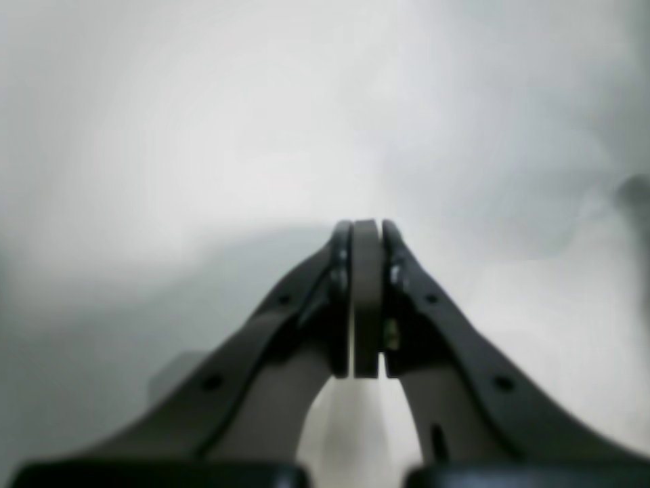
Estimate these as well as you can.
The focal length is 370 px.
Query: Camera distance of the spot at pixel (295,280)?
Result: 94mm.
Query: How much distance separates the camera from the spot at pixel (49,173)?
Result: 148mm.
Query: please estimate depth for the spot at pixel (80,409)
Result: 145mm.
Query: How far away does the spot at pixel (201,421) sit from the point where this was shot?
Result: 56mm.
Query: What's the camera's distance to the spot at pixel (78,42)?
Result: 147mm.
